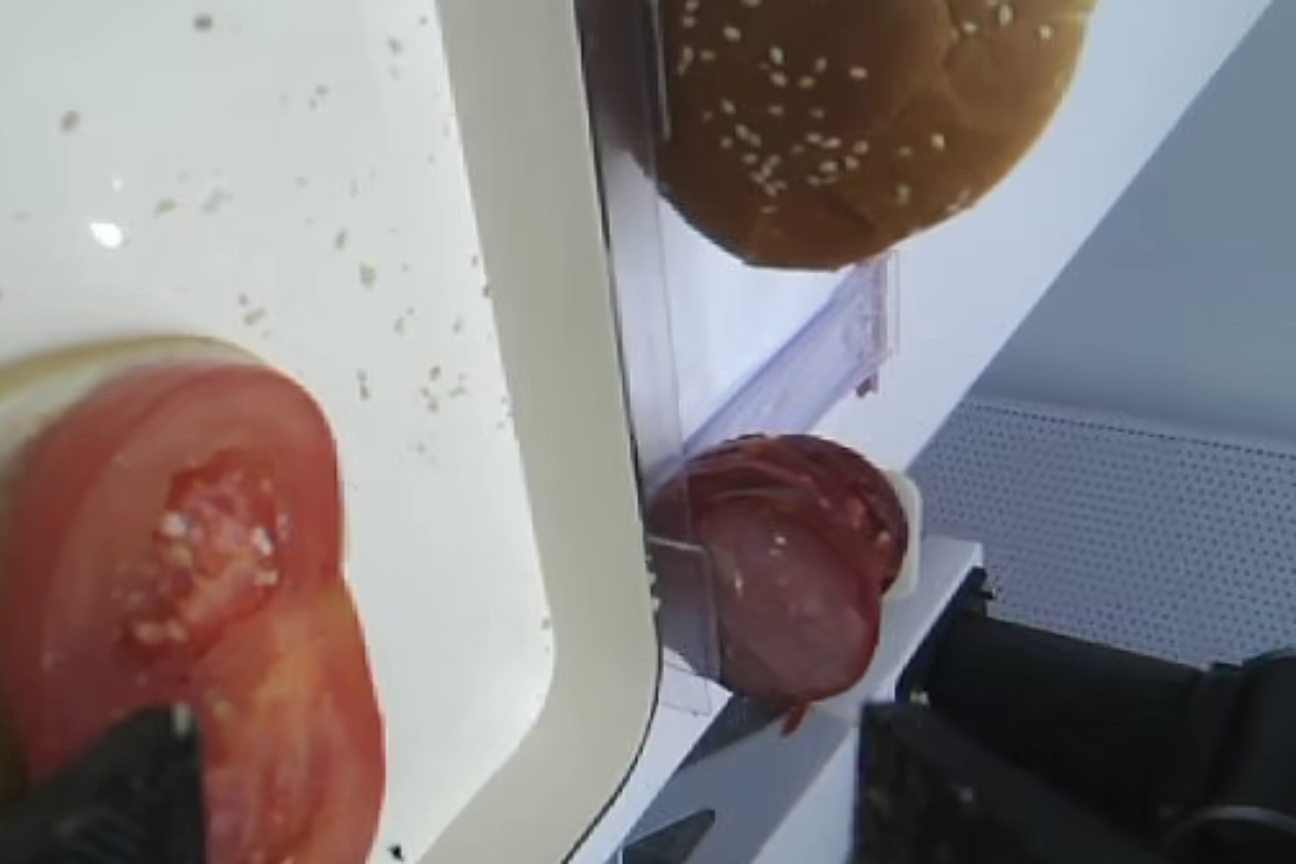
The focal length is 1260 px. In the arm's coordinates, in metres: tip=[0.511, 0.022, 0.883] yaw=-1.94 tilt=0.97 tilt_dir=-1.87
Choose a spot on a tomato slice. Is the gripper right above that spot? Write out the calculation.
Tomato slice: at (183, 641)
Where the gripper would land: (97, 640)
Error right in the picture: about 0.013 m
Error up in the picture: about -0.005 m
Picture right, in the arm's axes = (cos(yaw), sin(yaw)) = (cos(-1.94), sin(-1.94)) = (-0.361, -0.933)
Picture up, in the arm's axes = (-sin(yaw), cos(yaw)) = (0.933, -0.361)
Move = error right * picture right + error up * picture up = 0.013 * (-0.361, -0.933) + (-0.005) * (0.933, -0.361) = (-0.009, -0.010) m
New position = tip + move = (0.511, 0.022) + (-0.009, -0.010) = (0.502, 0.012) m
Length of the move = sqrt((-0.009)^2 + (-0.010)^2) = 0.013 m
Lined up (within 0.02 m)? 0.013 < 0.02, so yes
